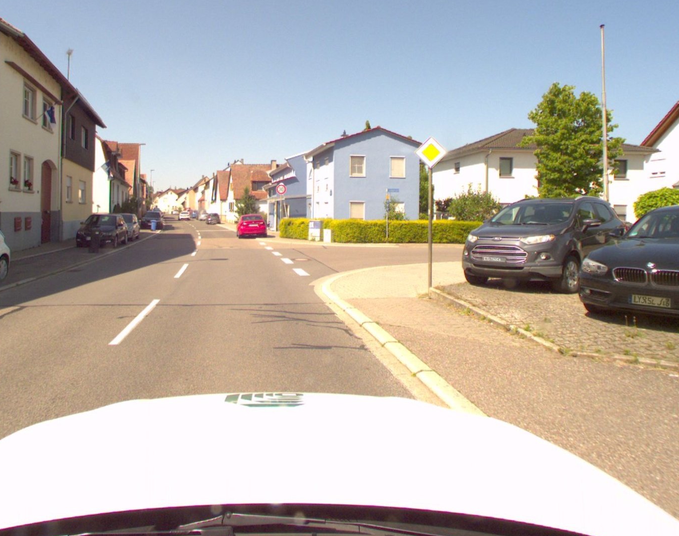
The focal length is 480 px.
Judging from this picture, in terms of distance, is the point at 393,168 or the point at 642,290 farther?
the point at 393,168

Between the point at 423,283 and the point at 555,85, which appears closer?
the point at 423,283

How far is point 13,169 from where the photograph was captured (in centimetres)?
1556

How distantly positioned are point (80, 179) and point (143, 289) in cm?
2059

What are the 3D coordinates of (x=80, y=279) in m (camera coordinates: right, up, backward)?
(-6.15, -0.32, -10.63)

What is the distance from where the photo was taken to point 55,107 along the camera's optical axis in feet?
64.7

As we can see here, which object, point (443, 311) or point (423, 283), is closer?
point (443, 311)

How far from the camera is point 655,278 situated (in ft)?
20.3

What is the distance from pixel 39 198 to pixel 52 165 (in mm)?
2844

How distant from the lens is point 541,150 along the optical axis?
59.0 feet

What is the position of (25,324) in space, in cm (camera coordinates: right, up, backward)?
(-440, -81, -623)

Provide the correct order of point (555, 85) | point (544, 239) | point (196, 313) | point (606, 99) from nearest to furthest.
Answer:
point (196, 313), point (544, 239), point (606, 99), point (555, 85)

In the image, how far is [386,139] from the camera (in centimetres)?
2975

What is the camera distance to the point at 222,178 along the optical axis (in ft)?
242

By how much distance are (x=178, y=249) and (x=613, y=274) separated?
1738cm

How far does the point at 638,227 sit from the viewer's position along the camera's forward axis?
7.61m

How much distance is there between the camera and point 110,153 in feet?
130

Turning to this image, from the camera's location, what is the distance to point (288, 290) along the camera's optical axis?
31.7 feet

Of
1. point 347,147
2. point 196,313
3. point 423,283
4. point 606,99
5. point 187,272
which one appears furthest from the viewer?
point 347,147

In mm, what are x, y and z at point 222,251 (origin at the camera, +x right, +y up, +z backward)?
(-4937, 680, -19534)

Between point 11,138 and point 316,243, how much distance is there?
14584mm

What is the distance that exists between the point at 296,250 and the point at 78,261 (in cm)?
884

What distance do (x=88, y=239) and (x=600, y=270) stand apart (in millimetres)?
18309
